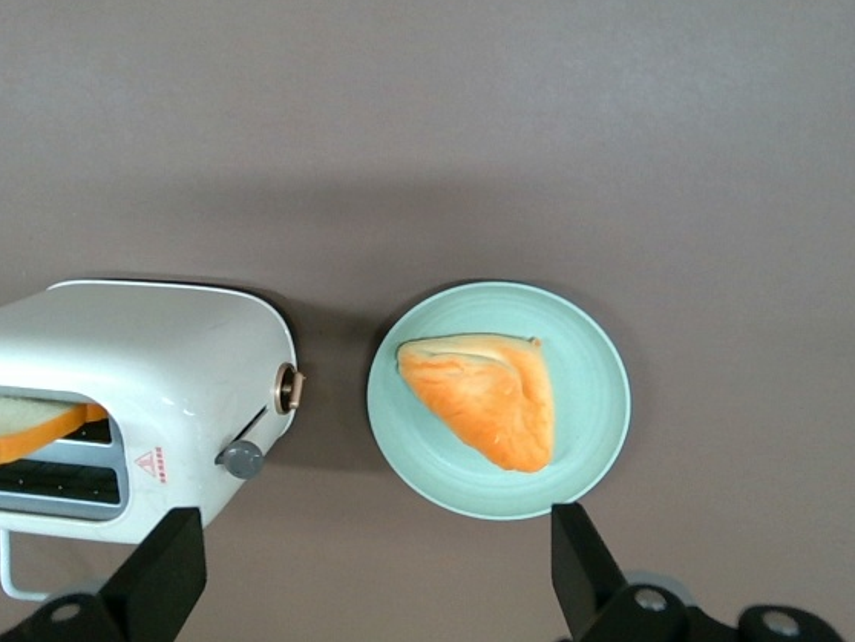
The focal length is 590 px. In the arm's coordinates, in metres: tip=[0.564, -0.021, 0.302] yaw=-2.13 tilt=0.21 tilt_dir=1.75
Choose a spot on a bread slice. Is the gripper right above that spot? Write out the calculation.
Bread slice: pixel (483, 383)
Where the gripper would land: (471, 262)
Gap right in the image ≈ 0.013 m
Gap up in the image ≈ -0.079 m
Image right, in the arm's axes = (cos(yaw), sin(yaw)) = (cos(-2.13), sin(-2.13)) = (-0.531, -0.848)
Image up, in the arm's axes = (-sin(yaw), cos(yaw)) = (0.848, -0.531)
Move = gap right × image right + gap up × image up = 0.013 × (-0.531, -0.848) + (-0.079) × (0.848, -0.531) = (-0.074, 0.031) m
New position = tip + move = (0.564, -0.021) + (-0.074, 0.031) = (0.490, 0.010) m
Distance to move = √((-0.074)² + 0.031²) = 0.080 m
Lined up (within 0.02 m)? 0.080 ≥ 0.02, so no
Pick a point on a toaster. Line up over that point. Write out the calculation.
Toaster: pixel (187, 363)
Where the gripper would land: (471, 262)
Gap right in the image ≈ -0.160 m
Gap up in the image ≈ -0.036 m
Image right, in the arm's axes = (cos(yaw), sin(yaw)) = (cos(-2.13), sin(-2.13)) = (-0.531, -0.848)
Image up, in the arm's axes = (-sin(yaw), cos(yaw)) = (0.848, -0.531)
Move = gap right × image right + gap up × image up = -0.160 × (-0.531, -0.848) + (-0.036) × (0.848, -0.531) = (0.054, 0.155) m
New position = tip + move = (0.564, -0.021) + (0.054, 0.155) = (0.618, 0.134) m
Distance to move = √(0.054² + 0.155²) = 0.164 m
Already lined up (within 0.02 m)? 0.164 ≥ 0.02, so no
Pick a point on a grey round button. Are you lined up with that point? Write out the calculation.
Grey round button: pixel (241, 458)
Where the gripper would land: (471, 262)
Gap right in the image ≈ -0.124 m
Gap up in the image ≈ -0.090 m
Image right, in the arm's axes = (cos(yaw), sin(yaw)) = (cos(-2.13), sin(-2.13)) = (-0.531, -0.848)
Image up, in the arm's axes = (-sin(yaw), cos(yaw)) = (0.848, -0.531)
Move = gap right × image right + gap up × image up = -0.124 × (-0.531, -0.848) + (-0.090) × (0.848, -0.531) = (-0.010, 0.153) m
New position = tip + move = (0.564, -0.021) + (-0.010, 0.153) = (0.554, 0.132) m
Distance to move = √((-0.010)² + 0.153²) = 0.153 m
Lined up (within 0.02 m)? 0.153 ≥ 0.02, so no
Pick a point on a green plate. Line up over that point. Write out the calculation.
Green plate: pixel (442, 468)
Where the gripper would land: (471, 262)
Gap right in the image ≈ -0.022 m
Gap up in the image ≈ -0.173 m
Image right, in the arm's axes = (cos(yaw), sin(yaw)) = (cos(-2.13), sin(-2.13)) = (-0.531, -0.848)
Image up, in the arm's axes = (-sin(yaw), cos(yaw)) = (0.848, -0.531)
Move = gap right × image right + gap up × image up = -0.022 × (-0.531, -0.848) + (-0.173) × (0.848, -0.531) = (-0.135, 0.111) m
New position = tip + move = (0.564, -0.021) + (-0.135, 0.111) = (0.429, 0.090) m
Distance to move = √((-0.135)² + 0.111²) = 0.175 m
Already lined up (within 0.02 m)? 0.175 ≥ 0.02, so no
